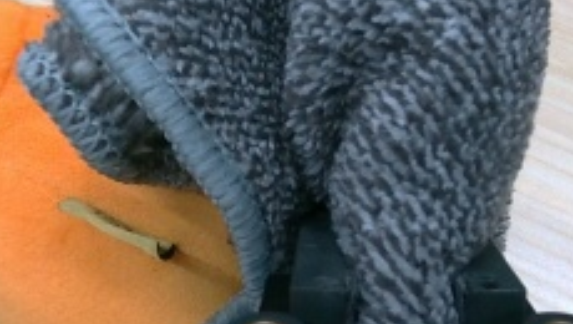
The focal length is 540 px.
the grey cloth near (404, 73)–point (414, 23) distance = 0.7 cm
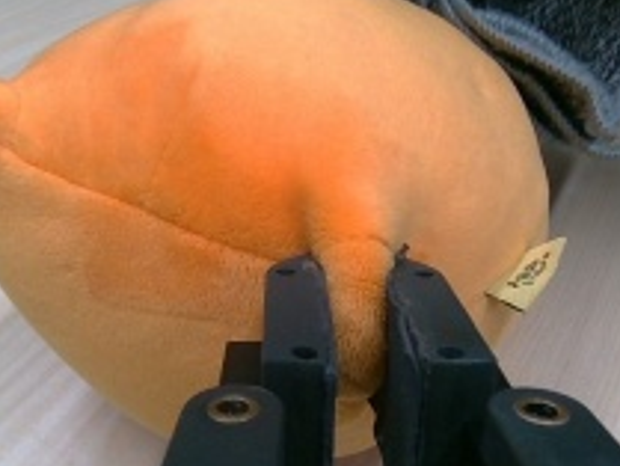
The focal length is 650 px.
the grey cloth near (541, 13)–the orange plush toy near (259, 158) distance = 13.9 cm
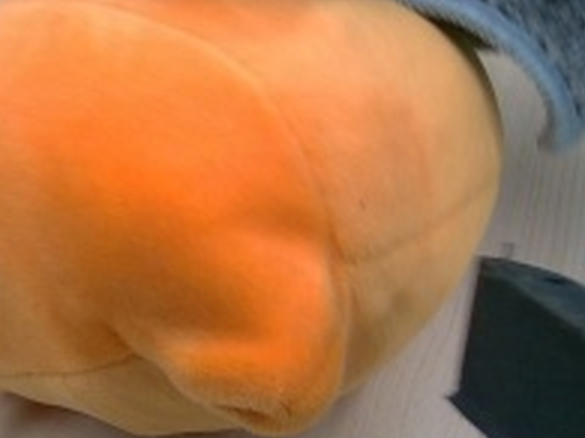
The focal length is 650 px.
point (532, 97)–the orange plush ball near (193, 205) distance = 19.0 cm
